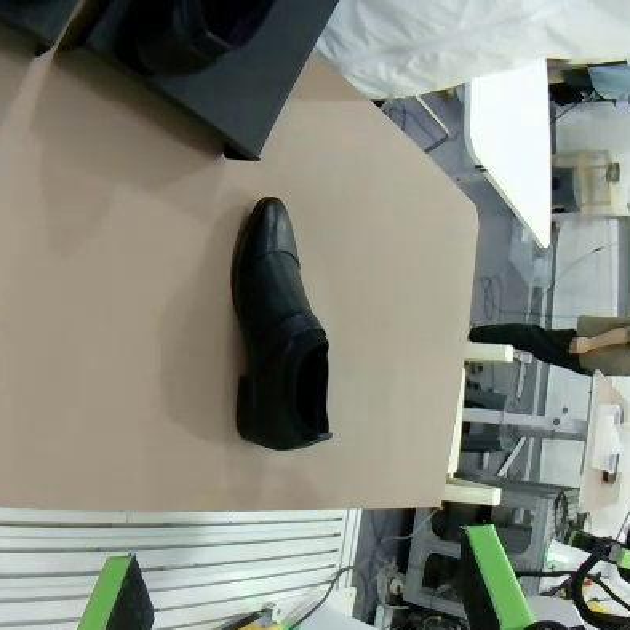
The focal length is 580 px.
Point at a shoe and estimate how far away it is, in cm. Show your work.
Location: (282, 390)
Edges: (276, 198), (285, 449)
Size in the image = sqrt((285 - 276)**2 + (449 - 198)**2) = 251 px
Real size ~ 27.1 cm
Distance from the camera = focal length * real size / size in the image = 580 * 27.1 / 251 = 62.6 cm
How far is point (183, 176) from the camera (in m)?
0.55
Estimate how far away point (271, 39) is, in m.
0.50
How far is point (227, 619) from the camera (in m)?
0.84
